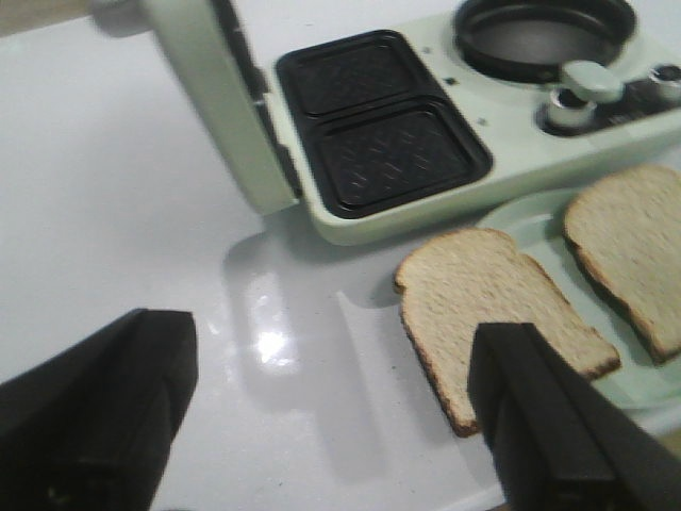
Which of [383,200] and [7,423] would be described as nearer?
[7,423]

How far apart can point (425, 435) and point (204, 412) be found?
0.151 metres

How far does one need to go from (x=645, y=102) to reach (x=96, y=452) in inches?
18.70

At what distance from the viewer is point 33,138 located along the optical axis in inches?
23.58

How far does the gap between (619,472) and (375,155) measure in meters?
0.377

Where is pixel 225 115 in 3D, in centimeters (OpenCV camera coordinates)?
(-6.4, -6.4, 28.8)

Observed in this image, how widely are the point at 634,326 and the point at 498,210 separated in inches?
4.95

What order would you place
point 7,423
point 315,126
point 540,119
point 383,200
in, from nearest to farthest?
point 7,423 → point 383,200 → point 540,119 → point 315,126

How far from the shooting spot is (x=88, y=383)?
3.20 inches

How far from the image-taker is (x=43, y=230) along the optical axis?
50.0 cm

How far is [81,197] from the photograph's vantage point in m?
0.524

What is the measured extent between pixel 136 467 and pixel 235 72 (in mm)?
232

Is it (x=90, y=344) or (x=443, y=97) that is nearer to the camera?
(x=90, y=344)

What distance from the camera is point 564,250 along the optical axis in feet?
1.347

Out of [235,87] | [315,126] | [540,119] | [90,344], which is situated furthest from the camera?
[315,126]

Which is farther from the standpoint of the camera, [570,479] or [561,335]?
[561,335]

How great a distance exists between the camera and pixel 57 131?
0.603 metres

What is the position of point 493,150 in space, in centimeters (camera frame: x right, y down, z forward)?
(12.0, -6.4, 41.4)

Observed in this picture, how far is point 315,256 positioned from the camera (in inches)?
17.35

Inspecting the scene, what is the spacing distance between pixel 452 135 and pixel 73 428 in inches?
15.57

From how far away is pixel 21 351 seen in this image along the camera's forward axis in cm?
41.4

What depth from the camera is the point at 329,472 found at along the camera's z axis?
0.329m

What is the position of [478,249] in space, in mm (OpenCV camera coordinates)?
(101, 13, 385)
